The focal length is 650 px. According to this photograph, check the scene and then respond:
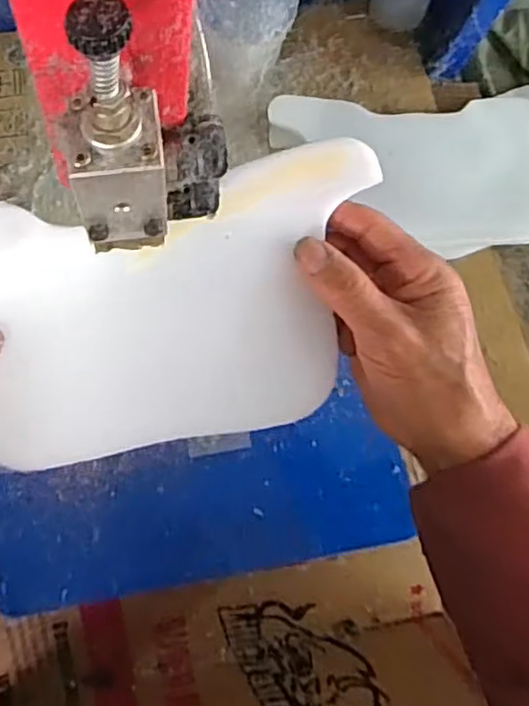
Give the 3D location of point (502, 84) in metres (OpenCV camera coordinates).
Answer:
(0.251, -0.290, 0.695)

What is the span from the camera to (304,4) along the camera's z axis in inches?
23.78

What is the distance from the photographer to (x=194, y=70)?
0.249 meters

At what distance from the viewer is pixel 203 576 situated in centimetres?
50.8

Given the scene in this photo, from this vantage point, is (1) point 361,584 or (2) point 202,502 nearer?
(2) point 202,502

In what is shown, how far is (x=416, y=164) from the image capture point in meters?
0.578

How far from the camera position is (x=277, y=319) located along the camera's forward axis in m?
0.355

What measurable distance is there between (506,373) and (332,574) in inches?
8.00

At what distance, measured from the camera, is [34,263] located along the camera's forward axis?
1.025ft

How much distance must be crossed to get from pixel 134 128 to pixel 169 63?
0.090 ft

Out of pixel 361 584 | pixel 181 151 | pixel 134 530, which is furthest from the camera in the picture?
pixel 361 584

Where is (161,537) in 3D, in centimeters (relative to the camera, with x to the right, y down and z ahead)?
(-7.8, 12.2, 50.4)

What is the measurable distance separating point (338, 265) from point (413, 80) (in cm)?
36.2

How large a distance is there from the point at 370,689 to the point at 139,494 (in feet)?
0.638

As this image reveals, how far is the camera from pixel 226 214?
342 mm

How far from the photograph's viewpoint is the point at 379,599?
57.7cm

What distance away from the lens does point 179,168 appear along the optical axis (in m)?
0.249

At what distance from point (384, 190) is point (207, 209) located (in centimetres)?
32.1

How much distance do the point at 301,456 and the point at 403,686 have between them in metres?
0.151

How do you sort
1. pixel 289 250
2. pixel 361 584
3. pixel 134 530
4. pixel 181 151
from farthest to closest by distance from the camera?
pixel 361 584 > pixel 134 530 > pixel 289 250 > pixel 181 151

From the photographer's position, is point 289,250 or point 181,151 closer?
point 181,151

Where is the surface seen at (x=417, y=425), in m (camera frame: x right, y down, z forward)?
(0.068, 0.028, 0.347)

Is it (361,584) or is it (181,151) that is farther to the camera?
(361,584)
